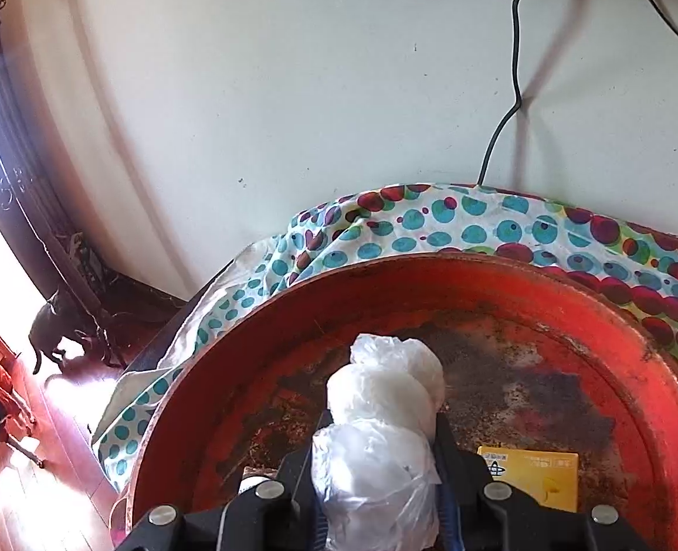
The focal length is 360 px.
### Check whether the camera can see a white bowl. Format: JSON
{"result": false}

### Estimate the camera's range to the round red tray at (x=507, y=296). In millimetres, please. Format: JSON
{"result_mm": 240}

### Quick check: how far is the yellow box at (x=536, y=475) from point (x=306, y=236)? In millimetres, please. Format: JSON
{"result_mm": 384}

